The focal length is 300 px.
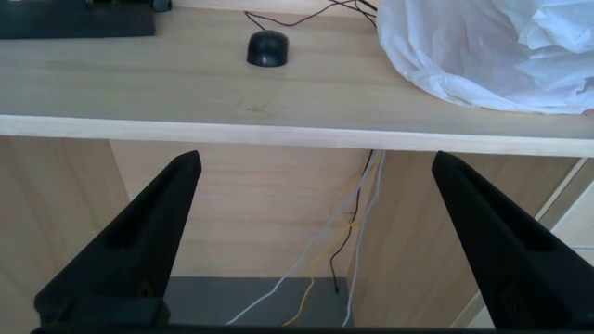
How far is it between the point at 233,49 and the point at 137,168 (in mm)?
542

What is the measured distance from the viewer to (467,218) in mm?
106

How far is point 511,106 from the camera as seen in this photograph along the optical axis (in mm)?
285

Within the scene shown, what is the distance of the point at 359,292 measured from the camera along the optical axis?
1.02 meters

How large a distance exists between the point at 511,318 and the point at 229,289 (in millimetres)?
1128

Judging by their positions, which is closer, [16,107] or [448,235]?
[16,107]

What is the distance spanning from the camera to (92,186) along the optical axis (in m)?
0.69

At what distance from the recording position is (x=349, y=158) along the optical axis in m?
0.84

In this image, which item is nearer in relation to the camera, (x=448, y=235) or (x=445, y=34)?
(x=445, y=34)

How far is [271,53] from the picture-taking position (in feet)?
1.21

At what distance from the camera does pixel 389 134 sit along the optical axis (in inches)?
9.25

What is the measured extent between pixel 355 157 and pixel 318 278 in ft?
1.79

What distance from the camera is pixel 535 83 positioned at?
0.910 ft

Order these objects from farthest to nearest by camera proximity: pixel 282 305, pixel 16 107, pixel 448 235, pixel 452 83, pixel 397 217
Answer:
pixel 282 305
pixel 397 217
pixel 448 235
pixel 452 83
pixel 16 107

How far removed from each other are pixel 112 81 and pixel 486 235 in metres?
0.33

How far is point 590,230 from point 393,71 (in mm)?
297

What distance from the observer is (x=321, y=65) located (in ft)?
1.23

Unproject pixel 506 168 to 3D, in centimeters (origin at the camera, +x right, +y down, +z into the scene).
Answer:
(28.6, -0.8, 40.7)

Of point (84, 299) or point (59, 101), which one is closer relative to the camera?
point (84, 299)

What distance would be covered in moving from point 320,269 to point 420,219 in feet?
1.91

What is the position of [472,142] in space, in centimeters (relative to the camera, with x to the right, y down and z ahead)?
(14.2, -2.6, 24.0)

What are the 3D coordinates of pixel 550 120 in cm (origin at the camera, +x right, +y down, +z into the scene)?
(23.1, -4.9, 27.1)

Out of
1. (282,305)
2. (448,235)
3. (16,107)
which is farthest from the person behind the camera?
(282,305)
